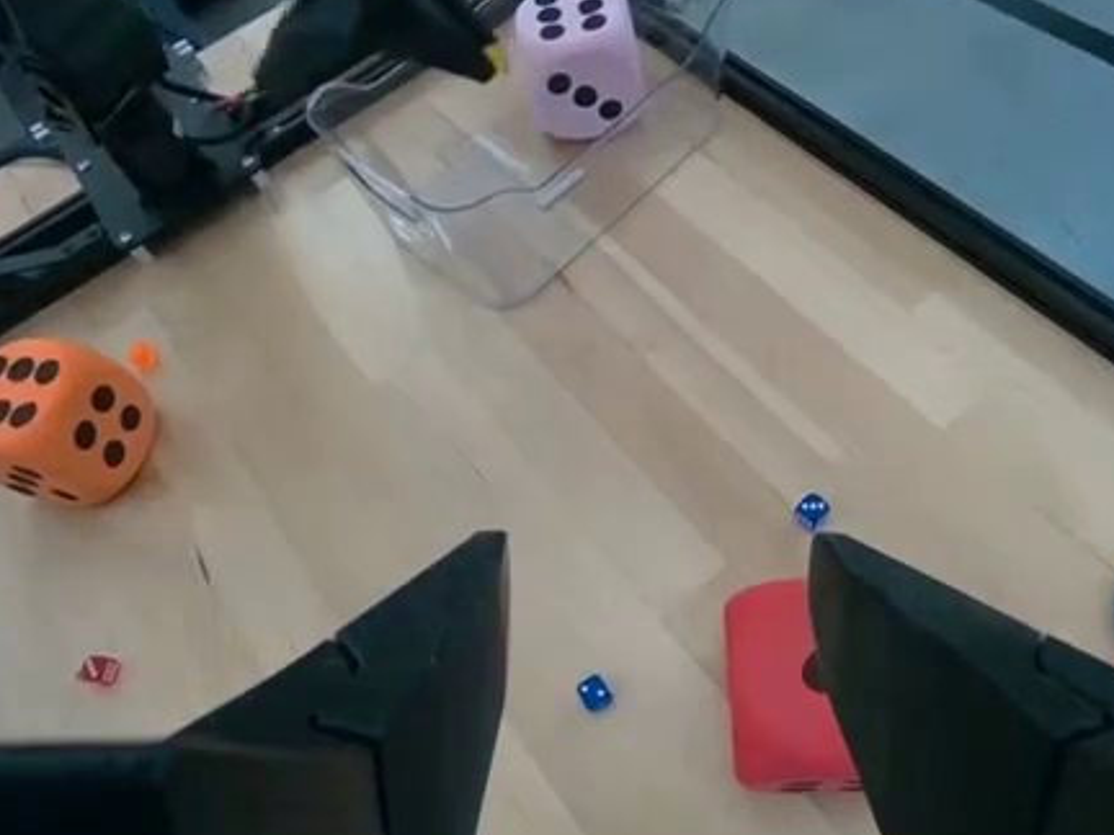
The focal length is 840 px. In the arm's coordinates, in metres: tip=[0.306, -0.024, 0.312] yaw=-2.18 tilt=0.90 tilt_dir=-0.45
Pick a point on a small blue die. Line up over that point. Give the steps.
Small blue die: pixel (591, 689)
Spot straight below the gripper: (748, 813)
Offset right in the picture ≈ -0.071 m
Offset up in the picture ≈ 0.056 m
Picture right, in the arm's axes = (cos(yaw), sin(yaw)) = (cos(-2.18), sin(-2.18)) = (-0.572, -0.820)
Picture up, in the arm's axes = (-sin(yaw), cos(yaw)) = (0.820, -0.572)
Move = offset right · picture right + offset up · picture up = -0.071 · (-0.572, -0.820) + 0.056 · (0.820, -0.572) = (0.087, 0.026) m
Target = tip + move = (0.306, -0.024) + (0.087, 0.026) = (0.393, 0.002) m
Distance to move = √(0.087² + 0.026²) = 0.091 m
Lined up before the move (within 0.02 m)? 0.091 ≥ 0.02, so no
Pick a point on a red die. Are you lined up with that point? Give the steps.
Red die: pixel (792, 756)
Spot straight below the gripper: (748, 813)
Offset right in the picture ≈ 0.021 m
Offset up in the picture ≈ 0.013 m
Picture right, in the arm's axes = (cos(yaw), sin(yaw)) = (cos(-2.18), sin(-2.18)) = (-0.572, -0.820)
Picture up, in the arm's axes = (-sin(yaw), cos(yaw)) = (0.820, -0.572)
Move = offset right · picture right + offset up · picture up = 0.021 · (-0.572, -0.820) + 0.013 · (0.820, -0.572) = (-0.001, -0.025) m
Target = tip + move = (0.306, -0.024) + (-0.001, -0.025) = (0.305, -0.049) m
Distance to move = √((-0.001)² + (-0.025)²) = 0.025 m
Lined up (within 0.02 m)? 0.025 ≥ 0.02, so no
